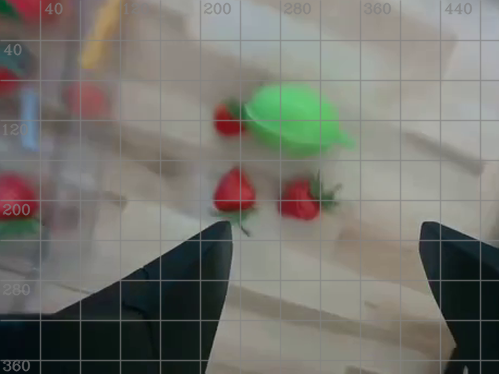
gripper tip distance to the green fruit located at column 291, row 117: 15 cm
